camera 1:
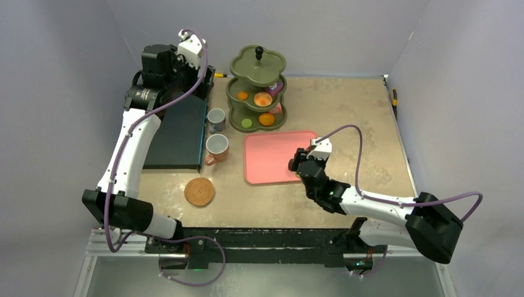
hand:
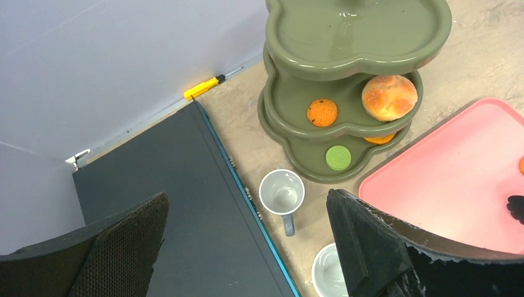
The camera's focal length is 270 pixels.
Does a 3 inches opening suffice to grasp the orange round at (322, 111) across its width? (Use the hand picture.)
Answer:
Yes
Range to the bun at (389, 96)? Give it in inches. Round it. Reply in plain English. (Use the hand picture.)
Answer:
The distance between the lens and the bun at (389, 96) is 13 inches.
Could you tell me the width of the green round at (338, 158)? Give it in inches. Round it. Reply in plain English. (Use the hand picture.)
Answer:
The span of the green round at (338, 158) from edge to edge is 2 inches.
